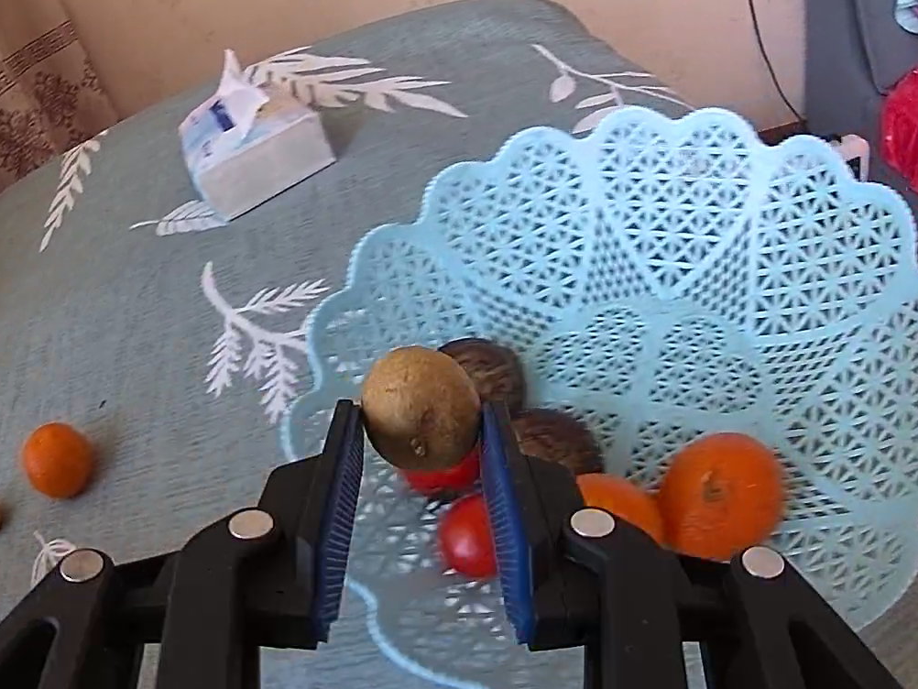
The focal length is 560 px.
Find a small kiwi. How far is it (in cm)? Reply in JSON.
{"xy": [420, 403], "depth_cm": 11.7}
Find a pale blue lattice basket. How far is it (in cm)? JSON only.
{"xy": [684, 278], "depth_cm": 21.2}
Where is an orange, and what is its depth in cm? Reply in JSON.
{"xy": [720, 494], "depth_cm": 12.6}
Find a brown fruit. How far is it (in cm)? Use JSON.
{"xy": [551, 436], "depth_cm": 16.9}
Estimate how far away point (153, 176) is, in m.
0.468
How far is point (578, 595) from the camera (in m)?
0.066
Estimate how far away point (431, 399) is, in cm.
11.8
